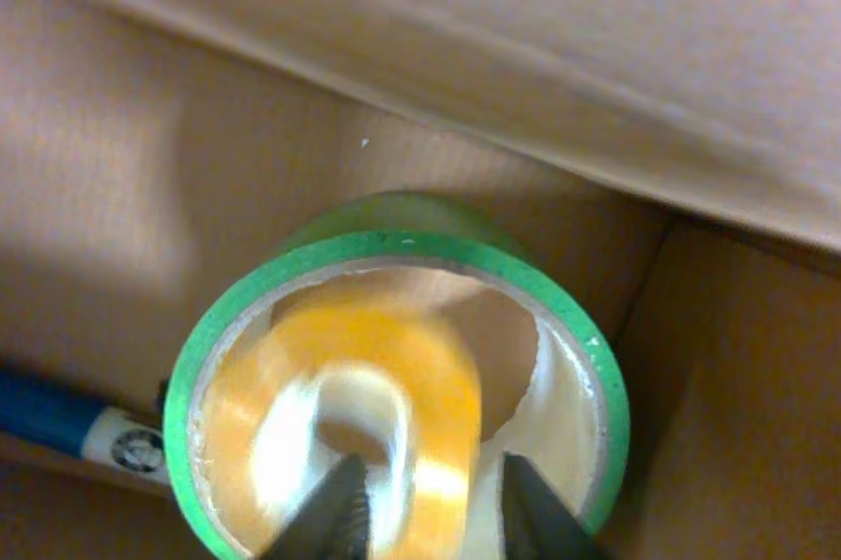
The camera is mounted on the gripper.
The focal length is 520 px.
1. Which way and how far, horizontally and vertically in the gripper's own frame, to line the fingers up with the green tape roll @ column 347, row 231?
left: 1.6 cm; up: 4.2 cm
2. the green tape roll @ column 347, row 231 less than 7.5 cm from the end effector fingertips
yep
